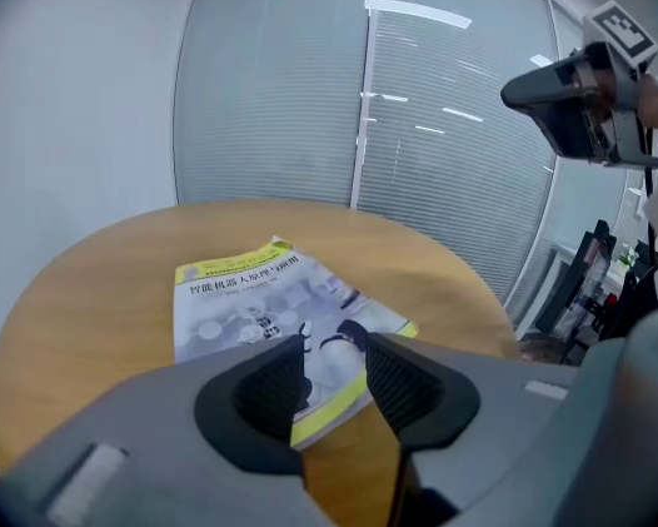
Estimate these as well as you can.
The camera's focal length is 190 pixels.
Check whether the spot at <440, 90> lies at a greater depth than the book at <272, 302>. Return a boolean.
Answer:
true
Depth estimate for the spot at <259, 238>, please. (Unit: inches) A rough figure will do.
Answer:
15in
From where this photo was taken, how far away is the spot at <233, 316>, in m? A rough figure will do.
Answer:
0.19m
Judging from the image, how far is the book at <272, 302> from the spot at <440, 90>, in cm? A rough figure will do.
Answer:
103cm
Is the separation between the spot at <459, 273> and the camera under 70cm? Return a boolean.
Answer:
true
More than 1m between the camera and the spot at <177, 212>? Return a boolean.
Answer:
false
